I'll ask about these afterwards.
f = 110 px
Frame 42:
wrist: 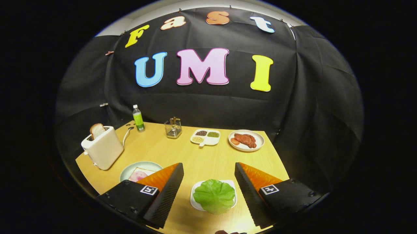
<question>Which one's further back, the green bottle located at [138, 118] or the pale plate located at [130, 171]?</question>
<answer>The green bottle</answer>
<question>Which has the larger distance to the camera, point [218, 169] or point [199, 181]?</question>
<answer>Point [218, 169]</answer>
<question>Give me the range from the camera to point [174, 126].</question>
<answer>58.9 cm</answer>
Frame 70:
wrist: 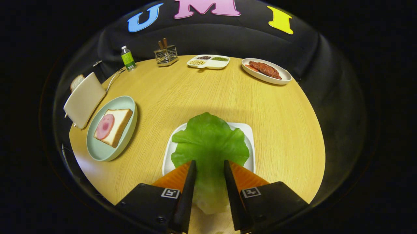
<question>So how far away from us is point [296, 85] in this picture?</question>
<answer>31.0 cm</answer>
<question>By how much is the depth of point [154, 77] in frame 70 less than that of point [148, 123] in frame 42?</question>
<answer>48.4 cm</answer>
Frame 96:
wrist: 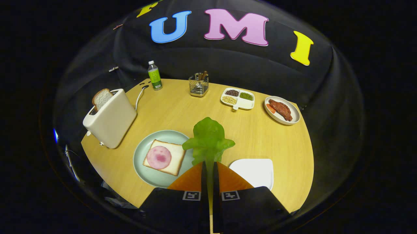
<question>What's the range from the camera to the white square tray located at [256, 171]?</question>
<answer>25.7 cm</answer>
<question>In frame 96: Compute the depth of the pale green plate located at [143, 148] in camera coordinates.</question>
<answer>27.8 cm</answer>
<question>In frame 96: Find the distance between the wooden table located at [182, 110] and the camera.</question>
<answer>44.7 cm</answer>
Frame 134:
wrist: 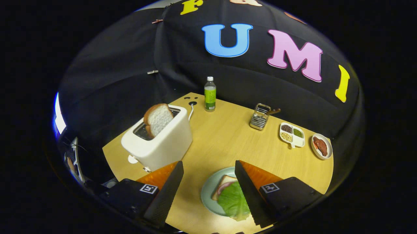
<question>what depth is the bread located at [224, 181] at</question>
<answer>25.1 cm</answer>
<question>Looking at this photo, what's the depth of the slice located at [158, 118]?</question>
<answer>23.2 cm</answer>
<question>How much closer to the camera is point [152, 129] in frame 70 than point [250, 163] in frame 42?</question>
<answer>20.8 cm</answer>
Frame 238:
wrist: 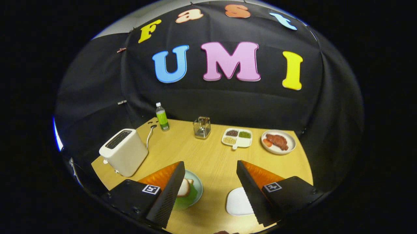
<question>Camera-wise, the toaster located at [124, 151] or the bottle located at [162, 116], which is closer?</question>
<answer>The toaster</answer>
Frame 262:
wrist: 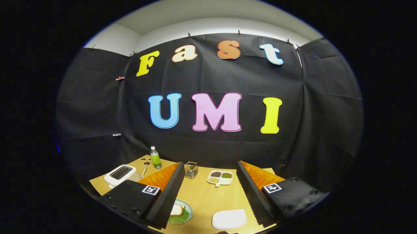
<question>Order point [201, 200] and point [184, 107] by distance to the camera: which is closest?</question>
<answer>Point [201, 200]</answer>
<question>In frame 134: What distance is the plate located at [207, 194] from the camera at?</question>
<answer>22.4 cm</answer>
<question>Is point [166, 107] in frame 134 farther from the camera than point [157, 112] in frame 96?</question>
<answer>No</answer>
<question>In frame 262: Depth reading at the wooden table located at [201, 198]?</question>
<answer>41.7 cm</answer>
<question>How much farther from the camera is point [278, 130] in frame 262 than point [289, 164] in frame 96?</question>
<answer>44.5 cm</answer>
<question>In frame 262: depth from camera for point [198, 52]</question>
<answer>71.4 cm</answer>
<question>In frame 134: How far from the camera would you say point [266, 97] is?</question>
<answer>58.9 cm</answer>
